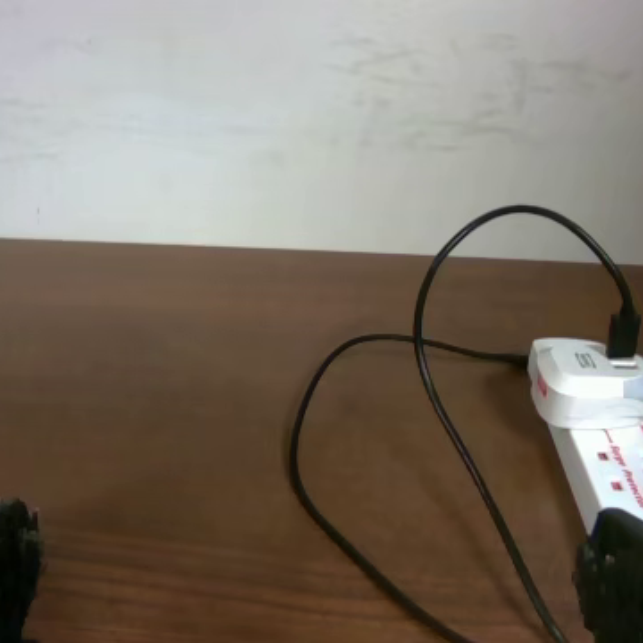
Q: Is the white adapter @ (599, 395) left or right of the robot hand?
A: Pretty sure it's right.
Q: If we only count the gripper's forward direction, how far is the white adapter @ (599, 395) from the fingertips?
A: About 8.3 in.
